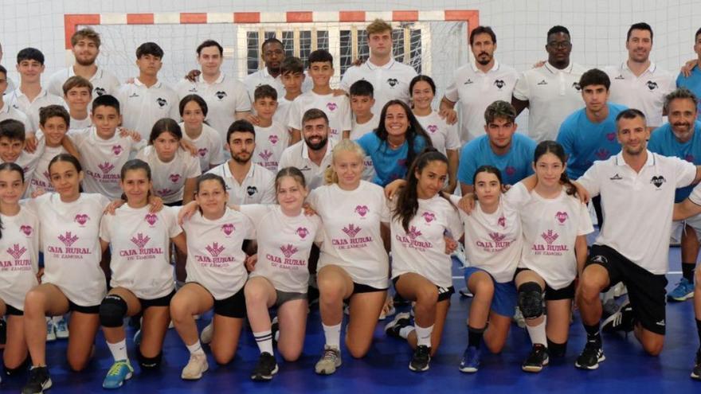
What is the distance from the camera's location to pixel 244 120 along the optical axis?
5.68 metres

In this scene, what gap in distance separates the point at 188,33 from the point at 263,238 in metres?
4.35

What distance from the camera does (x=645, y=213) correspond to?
509 centimetres

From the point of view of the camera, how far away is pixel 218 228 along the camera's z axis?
5.09 meters

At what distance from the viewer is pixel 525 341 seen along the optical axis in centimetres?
536

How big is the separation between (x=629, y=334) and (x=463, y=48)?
4134 mm

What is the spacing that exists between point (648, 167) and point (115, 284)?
3.52m

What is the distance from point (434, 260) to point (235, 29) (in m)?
4.64

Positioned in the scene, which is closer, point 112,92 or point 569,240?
point 569,240

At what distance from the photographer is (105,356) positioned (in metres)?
5.16

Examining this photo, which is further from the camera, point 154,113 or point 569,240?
point 154,113

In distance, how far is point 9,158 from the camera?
544 centimetres

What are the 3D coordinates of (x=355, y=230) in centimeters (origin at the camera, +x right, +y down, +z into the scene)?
(3, 22, 520)

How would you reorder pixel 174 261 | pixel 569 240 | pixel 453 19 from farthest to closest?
pixel 453 19
pixel 174 261
pixel 569 240

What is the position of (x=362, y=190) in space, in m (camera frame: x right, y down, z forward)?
(0.08, -0.04, 5.31)

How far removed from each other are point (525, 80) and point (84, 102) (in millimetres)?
3663

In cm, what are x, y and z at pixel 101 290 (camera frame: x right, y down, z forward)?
(-157, 59, 499)

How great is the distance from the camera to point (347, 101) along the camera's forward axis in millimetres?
6605

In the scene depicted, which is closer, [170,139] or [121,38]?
[170,139]

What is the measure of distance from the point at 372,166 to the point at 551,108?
172cm

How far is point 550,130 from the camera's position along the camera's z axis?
6770 millimetres

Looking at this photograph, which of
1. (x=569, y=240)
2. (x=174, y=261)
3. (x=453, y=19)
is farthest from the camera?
(x=453, y=19)

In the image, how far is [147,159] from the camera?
5.87 meters
